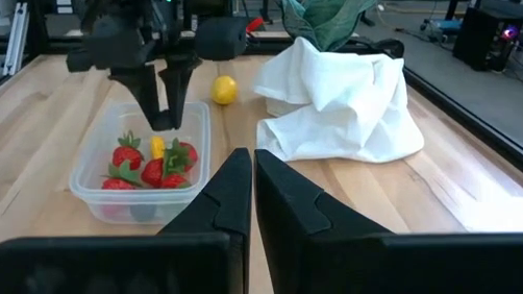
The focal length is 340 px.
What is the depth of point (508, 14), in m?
2.807
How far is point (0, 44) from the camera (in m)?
0.678
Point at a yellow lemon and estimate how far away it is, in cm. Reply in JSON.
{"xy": [225, 89], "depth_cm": 51.0}
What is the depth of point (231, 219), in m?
0.063
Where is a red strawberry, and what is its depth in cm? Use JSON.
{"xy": [151, 174], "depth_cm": 32.6}
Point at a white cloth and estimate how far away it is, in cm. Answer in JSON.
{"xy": [337, 92], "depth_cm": 41.0}
